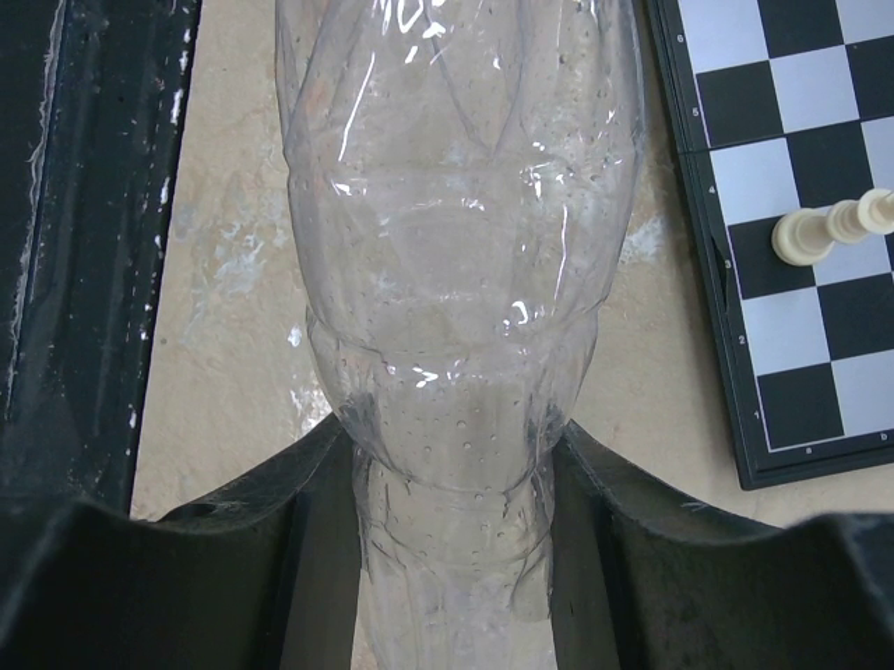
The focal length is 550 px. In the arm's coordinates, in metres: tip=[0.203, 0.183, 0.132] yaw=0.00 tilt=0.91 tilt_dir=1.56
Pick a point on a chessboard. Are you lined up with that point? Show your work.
Chessboard: at (780, 84)
Where the gripper would land if it went straight down: (453, 387)
Error right in the picture ≈ 0.152 m
Error up in the picture ≈ 0.141 m
Picture right, in the arm's axes = (cos(yaw), sin(yaw)) = (cos(0.00), sin(0.00)) = (1.000, 0.000)
Picture up, in the arm's axes = (-sin(yaw), cos(yaw)) = (0.000, 1.000)
Move = error right × picture right + error up × picture up = 0.152 × (1.000, 0.000) + 0.141 × (0.000, 1.000) = (0.152, 0.141) m
Goal = tip + move = (0.203, 0.183) + (0.152, 0.141) = (0.355, 0.324) m
Length of the move = √(0.152² + 0.141²) = 0.207 m
Lined up (within 0.02 m)? 0.207 ≥ 0.02, so no
